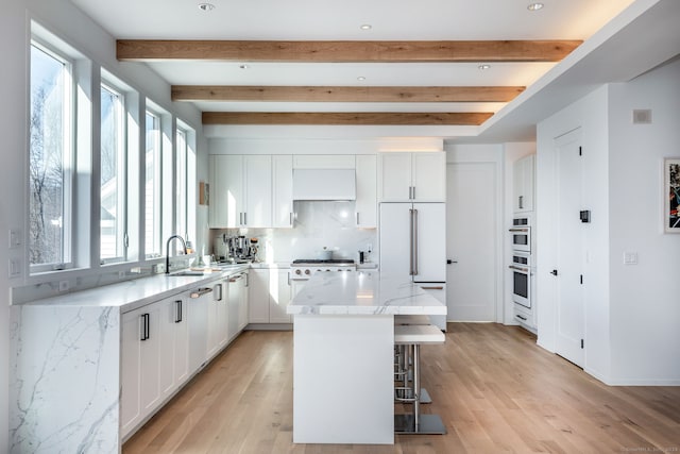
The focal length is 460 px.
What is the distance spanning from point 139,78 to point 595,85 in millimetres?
3961

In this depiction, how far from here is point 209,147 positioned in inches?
243

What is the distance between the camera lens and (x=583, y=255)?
14.0 feet

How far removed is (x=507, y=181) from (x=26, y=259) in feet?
18.7

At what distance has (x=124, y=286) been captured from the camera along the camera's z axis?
339 centimetres

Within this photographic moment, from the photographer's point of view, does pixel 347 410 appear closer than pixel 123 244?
Yes

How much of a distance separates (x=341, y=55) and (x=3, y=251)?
2.61 metres

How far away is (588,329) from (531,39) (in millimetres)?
2572

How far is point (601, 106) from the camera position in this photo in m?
3.96

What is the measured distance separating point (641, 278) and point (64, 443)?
4.30 m

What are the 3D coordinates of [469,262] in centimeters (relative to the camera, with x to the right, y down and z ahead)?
(185, 50, 655)

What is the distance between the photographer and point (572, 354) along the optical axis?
4.48m

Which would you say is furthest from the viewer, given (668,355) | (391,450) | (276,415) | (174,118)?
(174,118)

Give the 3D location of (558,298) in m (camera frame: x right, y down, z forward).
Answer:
(2.28, 0.74, 4.78)

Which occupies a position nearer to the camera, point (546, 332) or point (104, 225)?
point (104, 225)

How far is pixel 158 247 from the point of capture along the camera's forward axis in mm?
4570

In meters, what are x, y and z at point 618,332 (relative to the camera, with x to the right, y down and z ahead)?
(2.33, 0.88, 3.81)

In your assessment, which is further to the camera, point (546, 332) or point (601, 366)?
point (546, 332)

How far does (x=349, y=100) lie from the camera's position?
15.9 feet

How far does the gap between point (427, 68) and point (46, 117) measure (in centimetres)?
310

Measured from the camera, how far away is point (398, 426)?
295cm

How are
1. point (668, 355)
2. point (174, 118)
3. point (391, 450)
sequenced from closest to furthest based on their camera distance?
point (391, 450) → point (668, 355) → point (174, 118)

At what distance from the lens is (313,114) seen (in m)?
5.95
